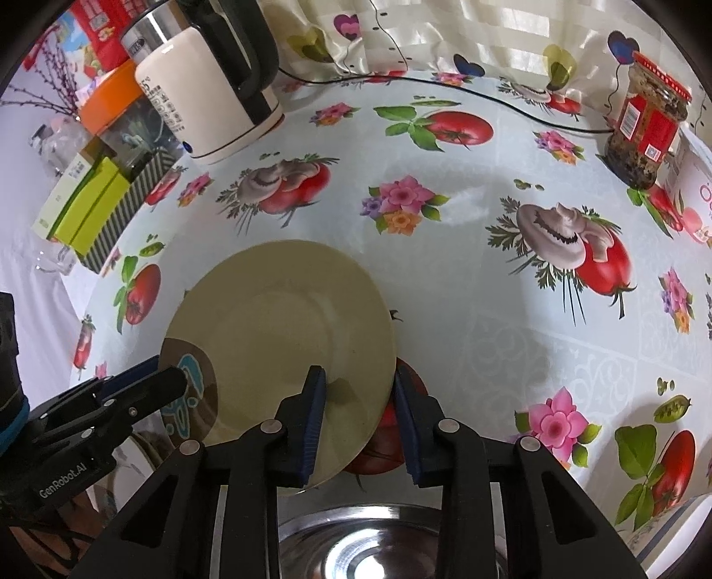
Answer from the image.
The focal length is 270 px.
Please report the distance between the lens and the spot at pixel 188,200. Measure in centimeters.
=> 25.6 cm
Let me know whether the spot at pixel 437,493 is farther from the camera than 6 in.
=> no
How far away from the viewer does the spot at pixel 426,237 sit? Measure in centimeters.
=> 16.4 cm
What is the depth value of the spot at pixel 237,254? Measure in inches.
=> 6.5 in
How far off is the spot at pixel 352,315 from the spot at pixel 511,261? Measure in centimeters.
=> 10.1 cm
